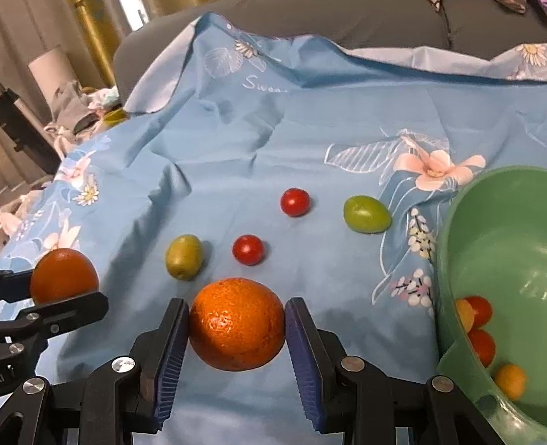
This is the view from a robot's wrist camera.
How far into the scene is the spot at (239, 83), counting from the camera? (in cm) ~56 centimetres
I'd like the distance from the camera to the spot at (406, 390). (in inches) ~3 inches
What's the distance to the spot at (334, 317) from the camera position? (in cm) ~22 centimetres
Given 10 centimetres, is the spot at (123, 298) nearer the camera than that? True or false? false
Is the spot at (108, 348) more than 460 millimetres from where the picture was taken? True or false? false
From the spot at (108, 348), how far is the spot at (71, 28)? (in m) ~1.33 metres
